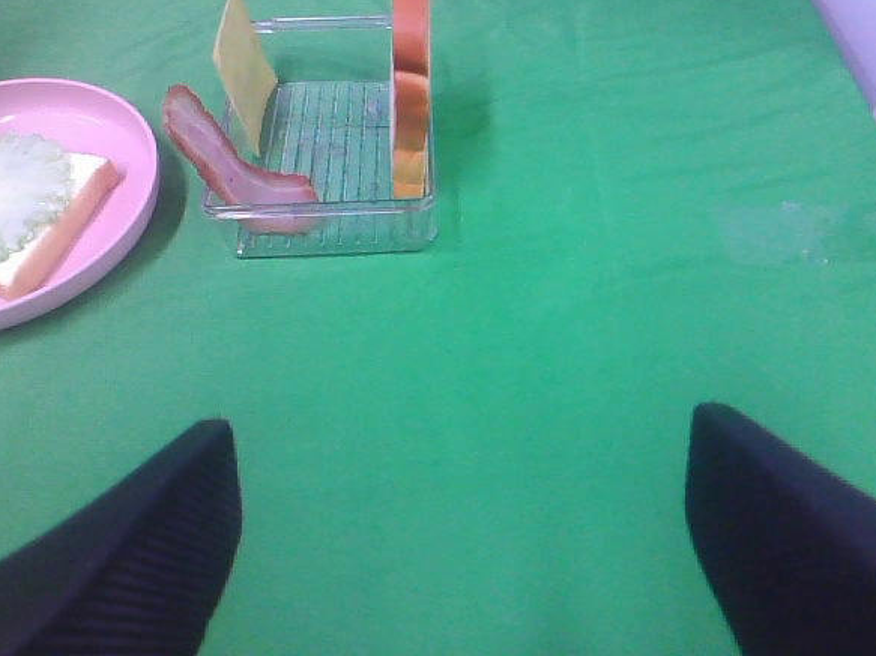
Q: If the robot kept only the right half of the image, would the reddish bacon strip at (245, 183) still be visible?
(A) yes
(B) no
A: B
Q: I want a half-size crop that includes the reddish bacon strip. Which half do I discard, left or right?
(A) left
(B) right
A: B
